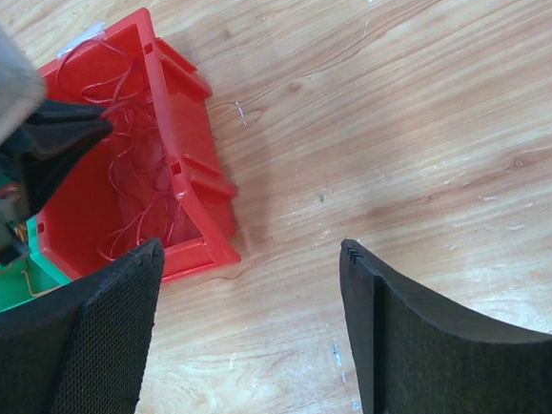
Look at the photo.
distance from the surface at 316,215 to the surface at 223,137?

I get 10.1 cm.

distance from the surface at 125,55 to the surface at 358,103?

I get 17.5 cm.

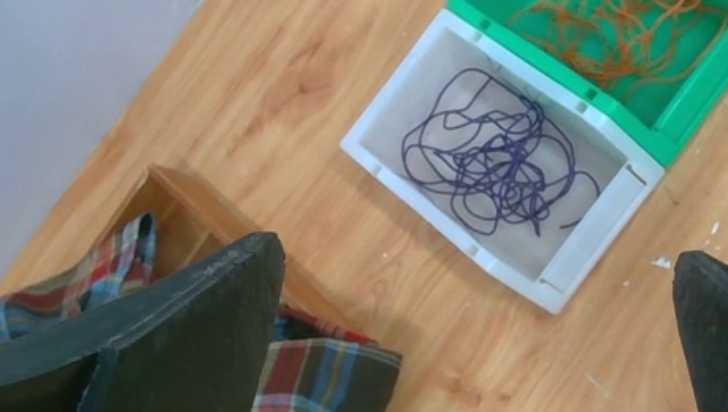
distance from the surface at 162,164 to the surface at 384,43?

I get 23.5 cm.

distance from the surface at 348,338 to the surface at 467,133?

I get 17.4 cm.

